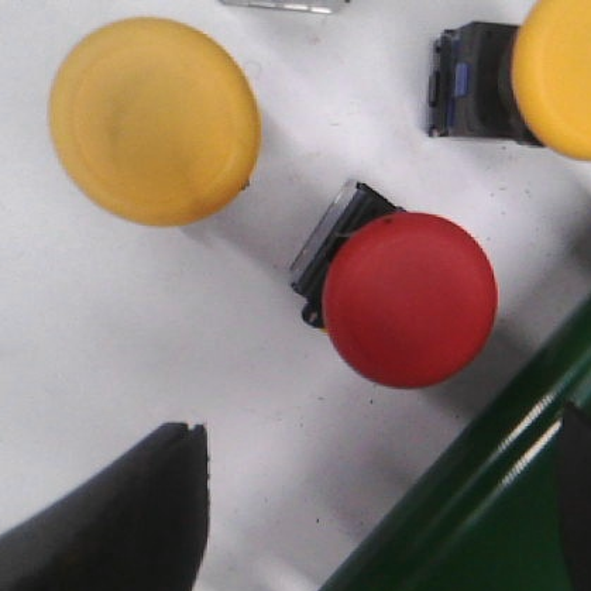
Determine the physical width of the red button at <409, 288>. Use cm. 3.8 cm
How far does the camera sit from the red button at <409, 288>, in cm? 14.6 cm
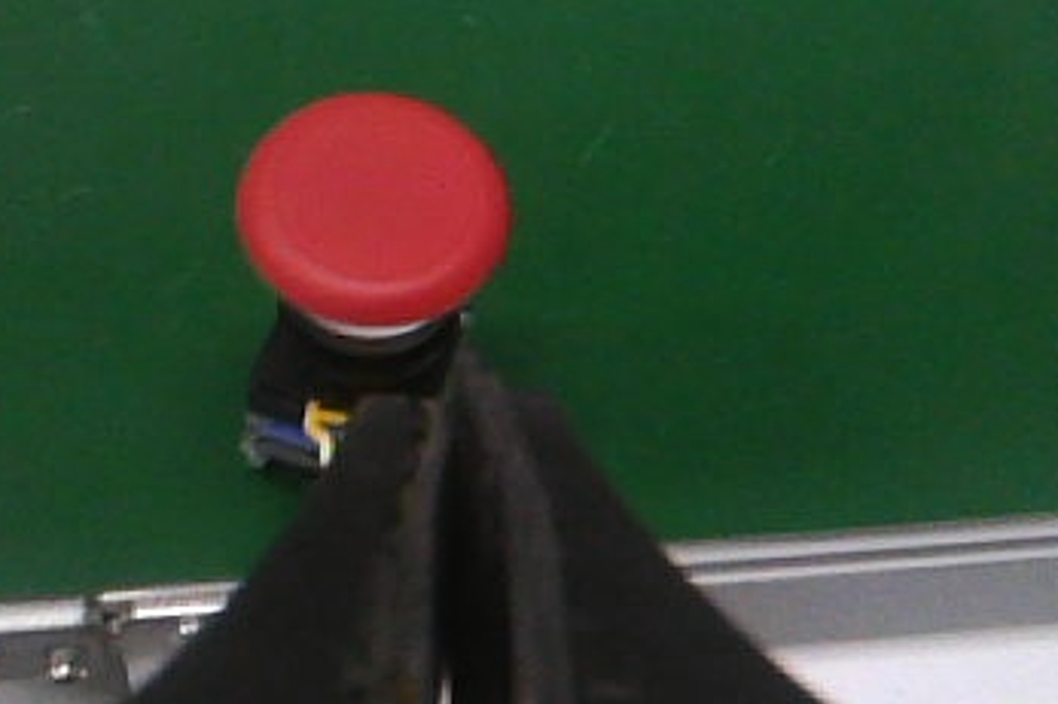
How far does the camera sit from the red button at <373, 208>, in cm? 22.4 cm
